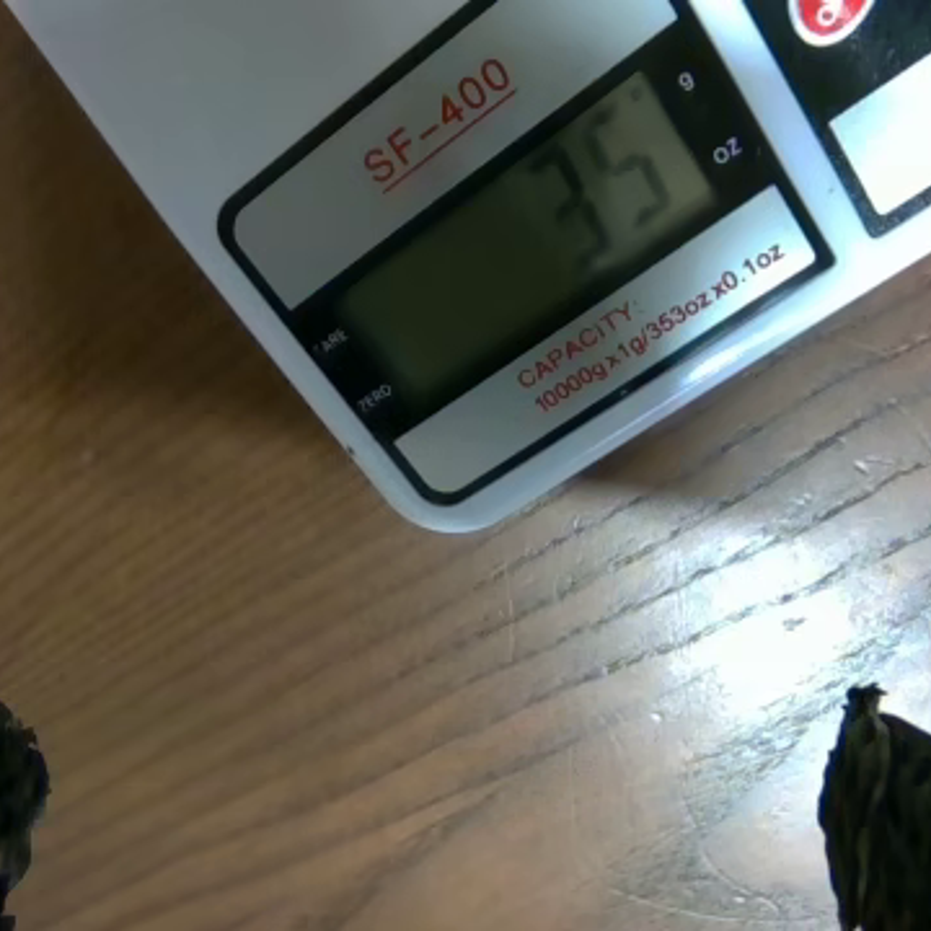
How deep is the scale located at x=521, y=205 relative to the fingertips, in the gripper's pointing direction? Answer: 0.048 metres
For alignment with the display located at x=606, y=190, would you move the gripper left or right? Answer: Right
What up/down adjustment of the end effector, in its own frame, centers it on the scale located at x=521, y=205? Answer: 0.054 metres up
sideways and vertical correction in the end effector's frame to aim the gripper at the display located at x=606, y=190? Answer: 0.023 metres to the right, then 0.056 metres up
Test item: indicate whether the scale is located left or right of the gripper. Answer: Right
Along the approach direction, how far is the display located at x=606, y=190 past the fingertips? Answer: 0.047 metres
